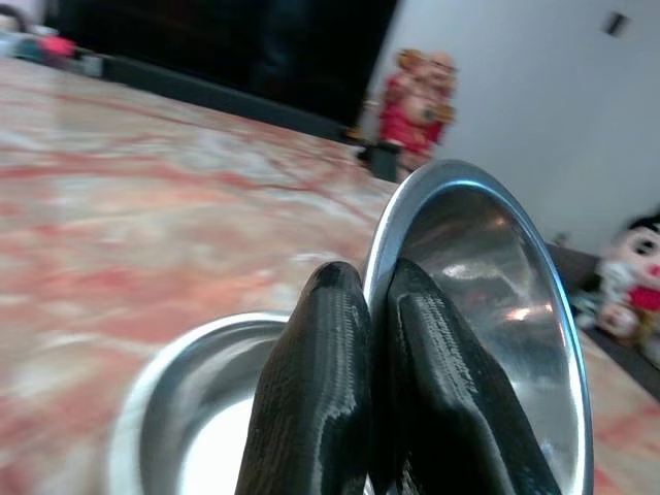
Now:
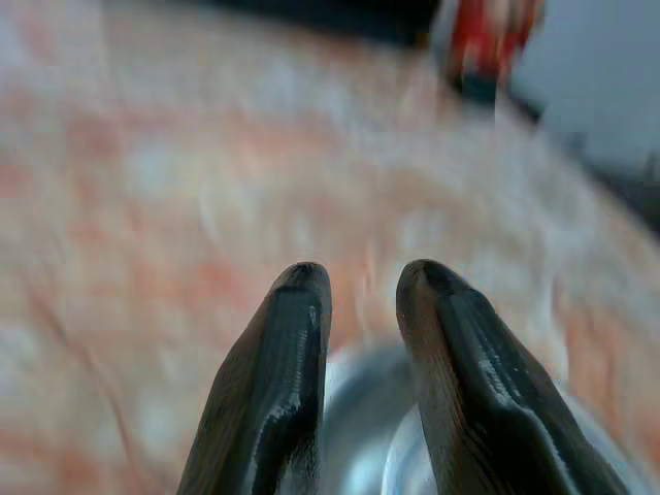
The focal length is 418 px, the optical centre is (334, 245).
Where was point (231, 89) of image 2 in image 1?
[158, 150]
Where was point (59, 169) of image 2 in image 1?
out of view
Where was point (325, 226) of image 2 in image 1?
[225, 253]
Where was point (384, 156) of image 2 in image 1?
[290, 207]
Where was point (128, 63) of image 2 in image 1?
[64, 125]
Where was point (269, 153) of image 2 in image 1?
[184, 198]
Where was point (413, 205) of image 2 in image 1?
[309, 244]
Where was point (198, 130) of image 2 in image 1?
[121, 178]
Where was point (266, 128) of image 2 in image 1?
[185, 181]
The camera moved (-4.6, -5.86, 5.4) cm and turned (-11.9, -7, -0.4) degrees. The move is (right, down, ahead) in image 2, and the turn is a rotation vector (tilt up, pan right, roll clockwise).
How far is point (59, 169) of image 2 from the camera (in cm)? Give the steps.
Same point in image 1: out of view, so can't triangulate
Depth by eye ≈ 30.9 cm
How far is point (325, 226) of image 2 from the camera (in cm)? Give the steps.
Same point in image 1: (225, 253)
Lens distortion: small
Without the rotation = (225, 253) rotated by (11.9, 7, 0.4) degrees = (277, 165)
Parallax in y = 165 − 226 = -61 px
Pixels from centre = 165 − 245 = -80 px
Depth = (focal length × move down − pixels from centre × move ahead) / parallax = (418 × (-5.86) − (-80) × 5.4) / (-61) = (-2449.48 − (-432)) / (-61) = -2017.48 / (-61) = 33.1 cm
